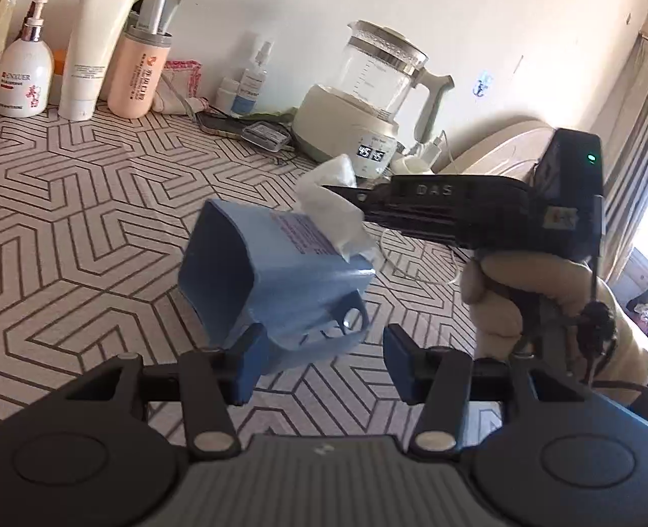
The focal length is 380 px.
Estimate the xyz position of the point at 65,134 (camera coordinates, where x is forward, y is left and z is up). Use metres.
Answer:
(0.318, 0.278, 0.134)

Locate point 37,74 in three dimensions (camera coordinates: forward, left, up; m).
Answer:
(0.281, 0.311, 0.199)

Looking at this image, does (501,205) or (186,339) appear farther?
(186,339)

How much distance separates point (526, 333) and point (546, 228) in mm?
62

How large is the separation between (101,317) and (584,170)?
0.988 ft

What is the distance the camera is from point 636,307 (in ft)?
6.178

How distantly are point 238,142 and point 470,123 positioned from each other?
870 mm

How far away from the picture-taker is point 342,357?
266 mm

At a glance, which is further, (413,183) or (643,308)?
(643,308)

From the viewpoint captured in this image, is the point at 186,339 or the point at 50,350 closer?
the point at 50,350

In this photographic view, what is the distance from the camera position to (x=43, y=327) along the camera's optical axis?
165 mm

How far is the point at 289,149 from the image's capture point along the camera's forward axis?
0.561 m

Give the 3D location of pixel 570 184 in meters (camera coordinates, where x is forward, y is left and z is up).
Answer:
(0.187, -0.147, 0.045)

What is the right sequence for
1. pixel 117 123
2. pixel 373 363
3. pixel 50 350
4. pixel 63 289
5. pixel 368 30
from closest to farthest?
pixel 50 350, pixel 63 289, pixel 373 363, pixel 117 123, pixel 368 30

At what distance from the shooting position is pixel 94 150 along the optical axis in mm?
321

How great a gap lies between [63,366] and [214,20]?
529 mm

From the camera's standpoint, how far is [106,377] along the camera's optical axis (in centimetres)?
8.1

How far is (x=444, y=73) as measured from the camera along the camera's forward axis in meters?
0.856

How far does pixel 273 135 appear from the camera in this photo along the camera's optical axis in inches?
21.00

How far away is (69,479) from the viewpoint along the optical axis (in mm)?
44

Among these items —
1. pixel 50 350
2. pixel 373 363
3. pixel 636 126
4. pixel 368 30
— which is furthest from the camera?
pixel 636 126

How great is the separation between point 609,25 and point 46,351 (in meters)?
2.445

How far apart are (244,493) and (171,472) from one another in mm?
13
